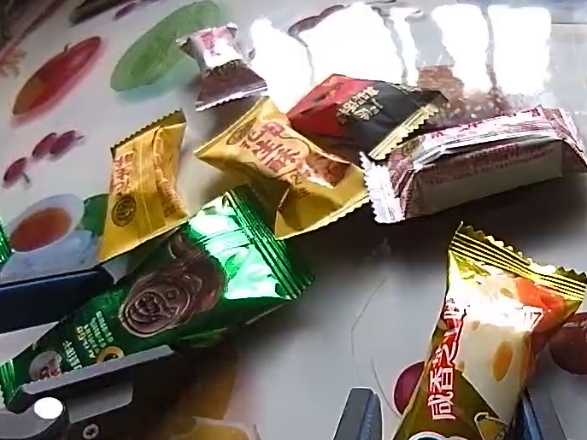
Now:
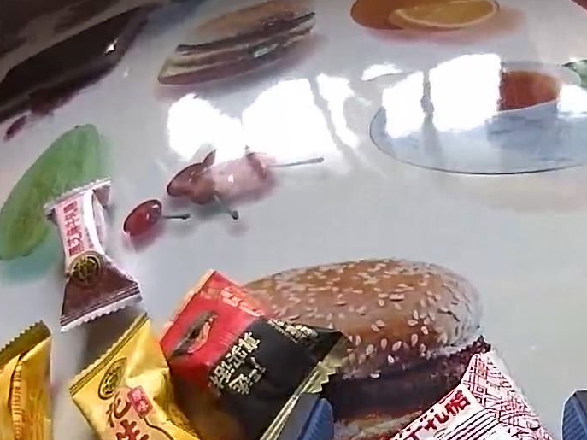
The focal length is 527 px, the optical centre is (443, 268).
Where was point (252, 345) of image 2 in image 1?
[373, 92]
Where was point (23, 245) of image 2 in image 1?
[146, 77]
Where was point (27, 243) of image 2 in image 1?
[150, 75]
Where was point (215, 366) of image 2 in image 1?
[344, 103]
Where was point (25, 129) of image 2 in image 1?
[136, 10]
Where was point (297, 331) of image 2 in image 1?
[407, 88]
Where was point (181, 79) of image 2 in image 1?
out of view
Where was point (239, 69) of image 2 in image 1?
out of view
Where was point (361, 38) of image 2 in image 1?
out of view
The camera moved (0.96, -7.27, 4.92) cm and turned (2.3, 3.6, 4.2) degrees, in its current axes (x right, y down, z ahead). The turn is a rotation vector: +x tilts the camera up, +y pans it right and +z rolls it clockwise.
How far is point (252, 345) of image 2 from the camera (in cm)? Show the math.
Match in image 1: (373, 92)
Lens distortion: too large to triangulate
Estimated depth ≈ 13.1 cm
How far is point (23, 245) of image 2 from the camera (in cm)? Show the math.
Match in image 1: (146, 77)
Lens distortion: too large to triangulate
Estimated depth ≈ 19.1 cm
